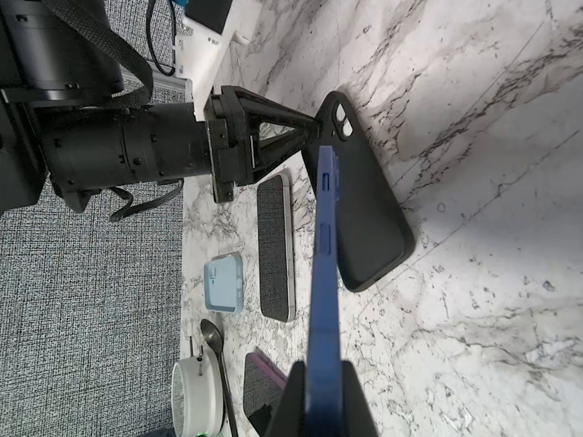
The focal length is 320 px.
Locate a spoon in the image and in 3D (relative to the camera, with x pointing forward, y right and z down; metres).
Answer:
(212, 336), at (0.518, -0.118, 0.169)

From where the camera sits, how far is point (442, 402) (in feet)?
0.598

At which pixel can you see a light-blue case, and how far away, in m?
(223, 283), 0.515 m

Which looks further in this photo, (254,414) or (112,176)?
(254,414)

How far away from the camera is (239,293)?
451 millimetres

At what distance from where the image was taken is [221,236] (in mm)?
539

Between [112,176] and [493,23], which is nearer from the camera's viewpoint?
[493,23]

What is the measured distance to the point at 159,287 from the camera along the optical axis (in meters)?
0.821

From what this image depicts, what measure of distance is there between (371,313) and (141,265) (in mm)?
710

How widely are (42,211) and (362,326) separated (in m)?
0.769

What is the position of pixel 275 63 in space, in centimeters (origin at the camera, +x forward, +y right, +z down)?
(38.8, -1.8, -18.1)

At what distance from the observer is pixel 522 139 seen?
144mm

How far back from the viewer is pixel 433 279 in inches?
7.42

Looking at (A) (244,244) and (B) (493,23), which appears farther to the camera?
(A) (244,244)

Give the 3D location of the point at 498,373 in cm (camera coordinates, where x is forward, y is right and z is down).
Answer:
(15.5, 10.6, 7.4)

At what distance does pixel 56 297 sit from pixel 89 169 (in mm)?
627

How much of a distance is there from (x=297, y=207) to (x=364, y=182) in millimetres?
106

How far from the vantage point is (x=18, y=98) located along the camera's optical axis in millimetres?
212

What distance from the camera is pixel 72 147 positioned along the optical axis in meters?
0.235
